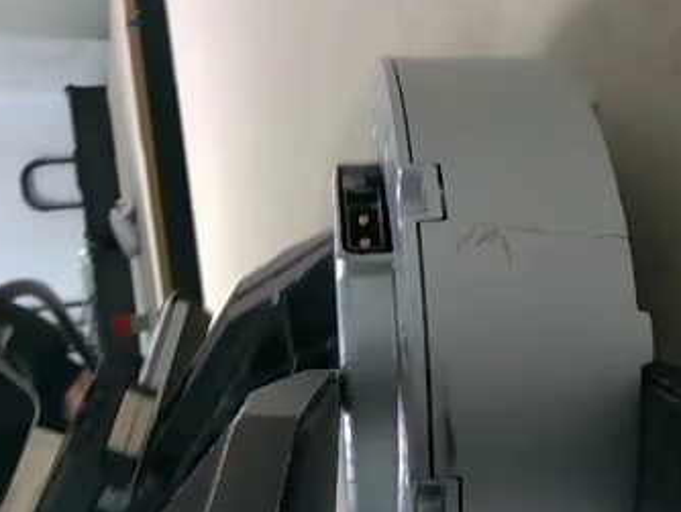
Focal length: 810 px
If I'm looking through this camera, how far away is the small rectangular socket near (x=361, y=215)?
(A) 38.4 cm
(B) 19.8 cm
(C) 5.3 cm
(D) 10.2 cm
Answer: (D) 10.2 cm
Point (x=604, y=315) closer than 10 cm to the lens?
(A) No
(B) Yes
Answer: (B) Yes
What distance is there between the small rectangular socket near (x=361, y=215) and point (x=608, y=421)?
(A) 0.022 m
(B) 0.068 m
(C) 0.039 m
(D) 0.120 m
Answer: (C) 0.039 m
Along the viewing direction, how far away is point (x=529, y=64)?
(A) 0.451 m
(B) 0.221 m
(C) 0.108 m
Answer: (C) 0.108 m
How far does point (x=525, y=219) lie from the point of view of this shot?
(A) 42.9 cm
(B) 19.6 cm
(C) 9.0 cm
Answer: (C) 9.0 cm
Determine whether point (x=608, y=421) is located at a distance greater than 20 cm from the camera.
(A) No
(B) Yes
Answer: (A) No
